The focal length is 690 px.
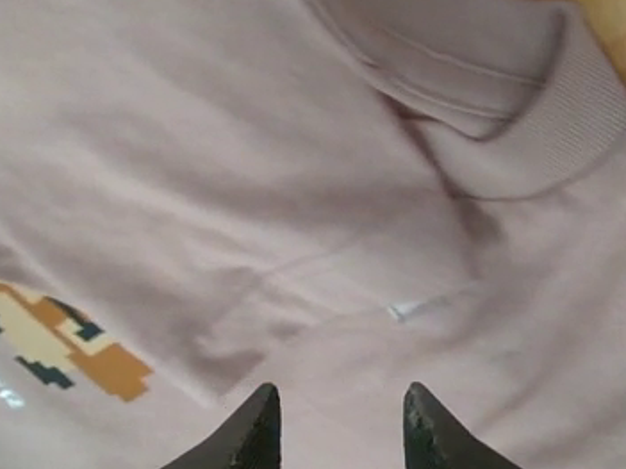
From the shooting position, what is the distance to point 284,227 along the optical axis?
225 mm

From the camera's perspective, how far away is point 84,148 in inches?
9.21

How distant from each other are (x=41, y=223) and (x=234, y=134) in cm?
9.6

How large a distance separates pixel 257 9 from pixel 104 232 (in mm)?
109

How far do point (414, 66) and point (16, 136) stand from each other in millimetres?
141

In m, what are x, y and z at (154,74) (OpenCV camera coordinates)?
(-0.046, -0.046, 0.208)

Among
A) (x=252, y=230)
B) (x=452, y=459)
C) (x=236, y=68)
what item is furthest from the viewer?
(x=252, y=230)

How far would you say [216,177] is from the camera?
222mm

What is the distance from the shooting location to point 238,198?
22.4 centimetres

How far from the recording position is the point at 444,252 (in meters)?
0.211

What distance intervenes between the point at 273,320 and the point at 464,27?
12.7 centimetres

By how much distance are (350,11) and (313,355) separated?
133 mm

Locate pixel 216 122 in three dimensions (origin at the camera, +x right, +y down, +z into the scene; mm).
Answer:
(-28, -33, 210)

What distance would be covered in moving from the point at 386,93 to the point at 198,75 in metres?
0.054

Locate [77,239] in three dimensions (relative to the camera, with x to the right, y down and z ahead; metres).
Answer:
(-0.087, 0.002, 0.261)

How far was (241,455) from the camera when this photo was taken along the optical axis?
0.327ft

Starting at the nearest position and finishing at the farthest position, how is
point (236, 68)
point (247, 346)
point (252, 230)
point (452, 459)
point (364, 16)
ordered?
1. point (452, 459)
2. point (364, 16)
3. point (236, 68)
4. point (252, 230)
5. point (247, 346)

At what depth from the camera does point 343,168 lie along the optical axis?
207 mm

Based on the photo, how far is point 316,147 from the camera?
20.5 cm

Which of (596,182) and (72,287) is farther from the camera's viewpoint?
(72,287)

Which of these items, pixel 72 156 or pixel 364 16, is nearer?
pixel 364 16

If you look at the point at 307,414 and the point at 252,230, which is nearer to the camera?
the point at 252,230

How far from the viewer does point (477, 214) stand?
199mm
